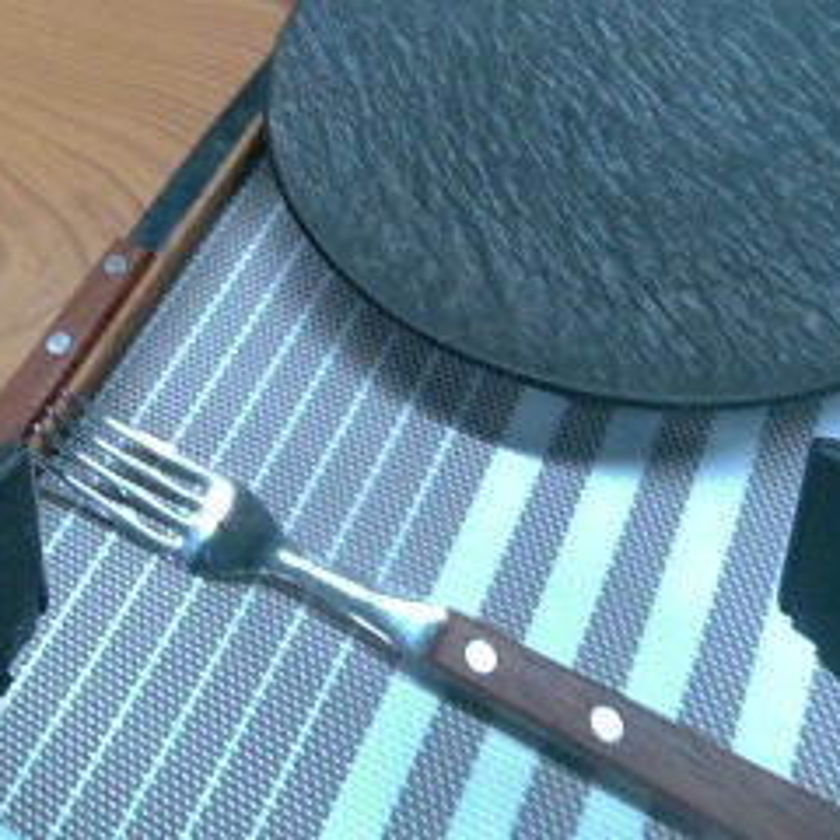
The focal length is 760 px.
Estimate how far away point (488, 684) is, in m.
0.15
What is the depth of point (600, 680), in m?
0.16
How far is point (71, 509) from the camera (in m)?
0.19
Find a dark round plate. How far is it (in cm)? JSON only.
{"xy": [691, 201], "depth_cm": 20.6}
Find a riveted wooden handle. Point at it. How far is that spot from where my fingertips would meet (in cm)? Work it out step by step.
Where the fingertips would meet: pixel (397, 477), depth ≈ 11.2 cm
Riveted wooden handle: pixel (610, 733), depth ≈ 14.9 cm
Ahead = object depth − fingertip depth = 14.9 − 11.2 = 3.7 cm
Right of the fingertips ≈ 4.5 cm
Down from the fingertips ≈ 5.3 cm
Total distance = √(ahead² + right² + down²) = √(3.7² + 4.5² + 5.3²) = 7.9 cm
